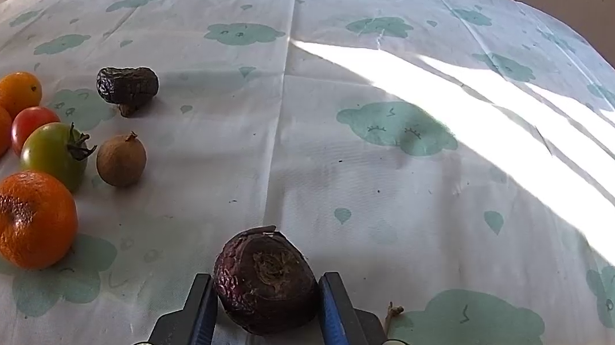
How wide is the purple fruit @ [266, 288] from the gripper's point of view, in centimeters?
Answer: Best guess: 3.1 centimeters.
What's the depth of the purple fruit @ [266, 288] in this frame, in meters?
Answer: It's about 0.106 meters away.
